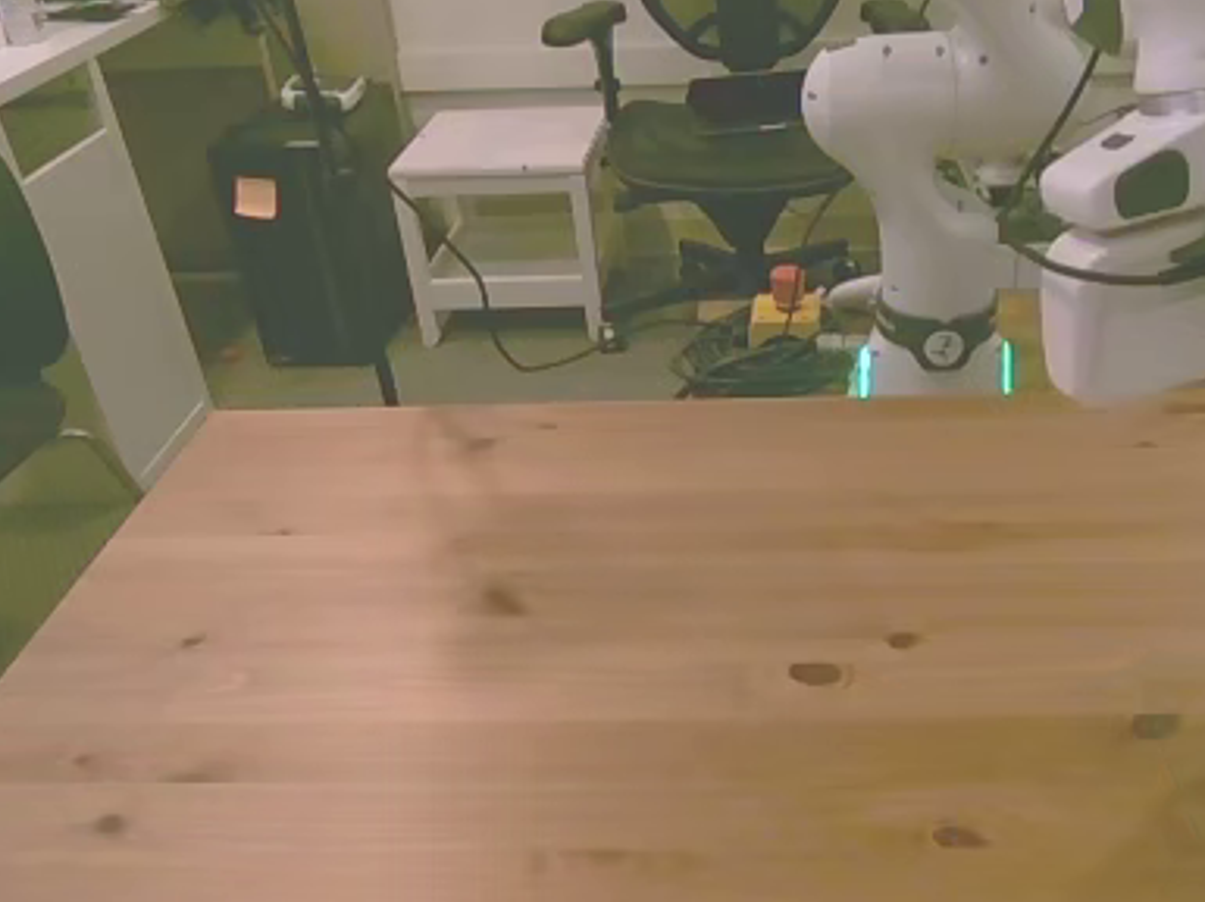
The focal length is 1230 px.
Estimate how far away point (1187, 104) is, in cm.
49.7
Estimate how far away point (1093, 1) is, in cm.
54.2
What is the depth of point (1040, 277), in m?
0.556
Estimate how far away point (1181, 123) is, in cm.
50.2
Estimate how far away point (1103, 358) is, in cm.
53.8
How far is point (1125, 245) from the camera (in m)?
0.513
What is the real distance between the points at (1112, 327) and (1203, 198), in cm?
6.4
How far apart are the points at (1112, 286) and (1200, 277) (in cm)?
4.1
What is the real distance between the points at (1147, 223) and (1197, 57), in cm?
6.6
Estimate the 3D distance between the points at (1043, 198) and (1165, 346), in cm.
8.5
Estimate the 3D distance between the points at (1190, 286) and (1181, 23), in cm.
10.9
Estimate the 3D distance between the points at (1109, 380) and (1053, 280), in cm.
5.1
